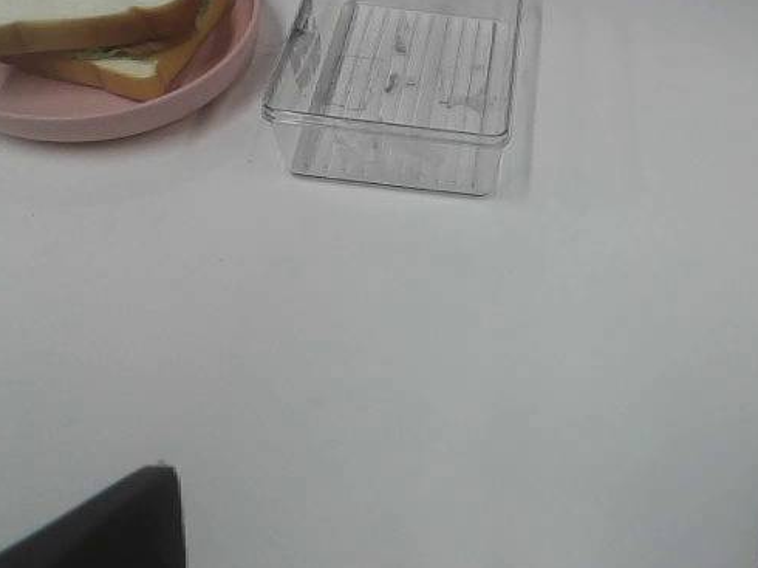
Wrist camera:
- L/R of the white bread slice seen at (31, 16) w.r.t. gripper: Left.
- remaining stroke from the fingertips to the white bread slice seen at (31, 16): 14.4 inches.
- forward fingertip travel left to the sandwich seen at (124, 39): 14.9 inches.
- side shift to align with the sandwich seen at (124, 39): Left: 7.7 inches.
